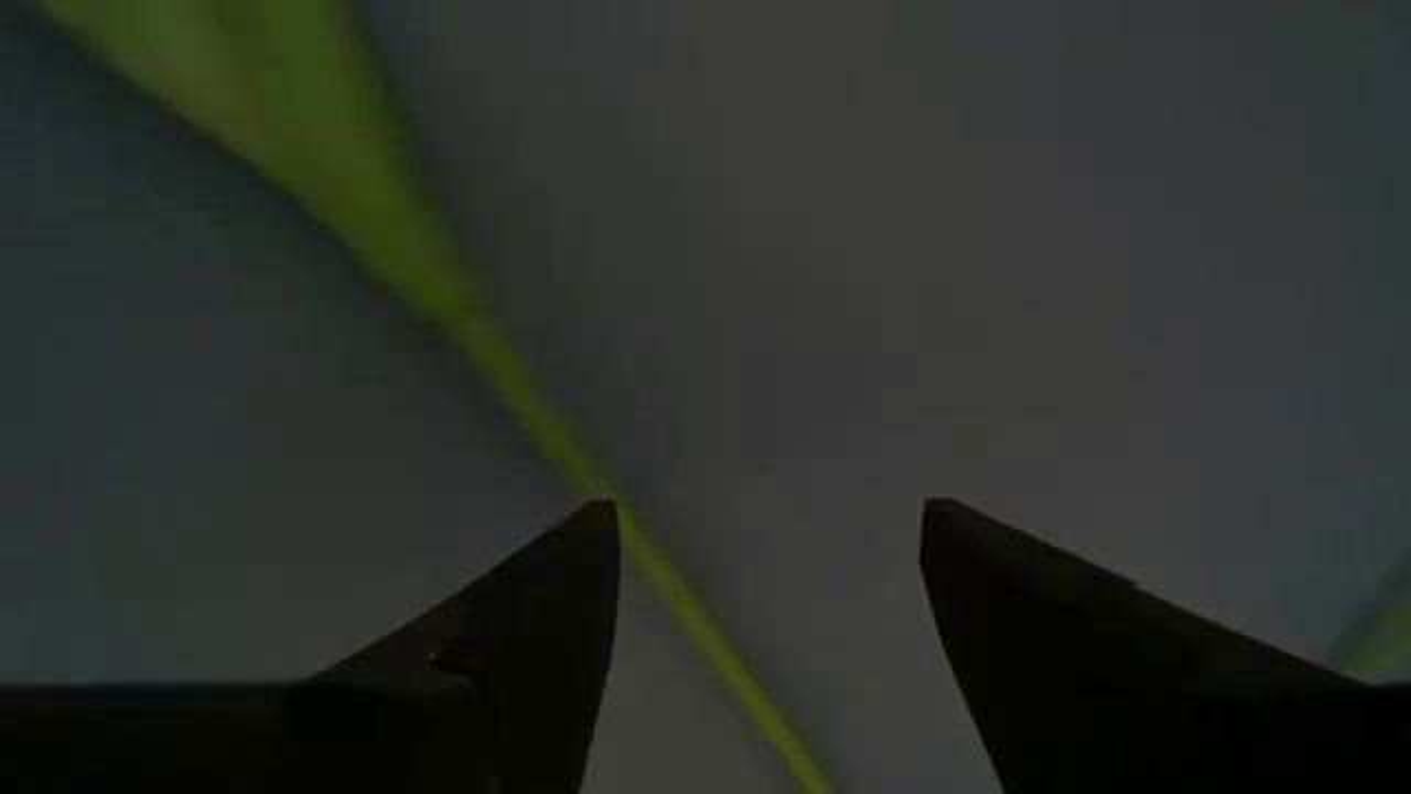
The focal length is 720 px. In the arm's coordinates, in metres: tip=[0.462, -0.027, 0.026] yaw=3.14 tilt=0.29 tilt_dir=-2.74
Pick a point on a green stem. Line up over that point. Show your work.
Green stem: pixel (664, 583)
Where the gripper would land: (726, 471)
Error right in the picture ≈ -0.012 m
Error up in the picture ≈ -0.022 m
Picture right, in the arm's axes = (cos(yaw), sin(yaw)) = (cos(3.14), sin(3.14)) = (-1.000, 0.002)
Picture up, in the arm's axes = (-sin(yaw), cos(yaw)) = (-0.002, -1.000)
Move = error right × picture right + error up × picture up = -0.012 × (-1.000, 0.002) + (-0.022) × (-0.002, -1.000) = (0.012, 0.022) m
Target = tip + move = (0.462, -0.027) + (0.012, 0.022) = (0.474, -0.005) m
Length of the move = √(0.012² + 0.022²) = 0.025 m
Lined up before the move (within 0.02 m)? 0.025 ≥ 0.02, so no
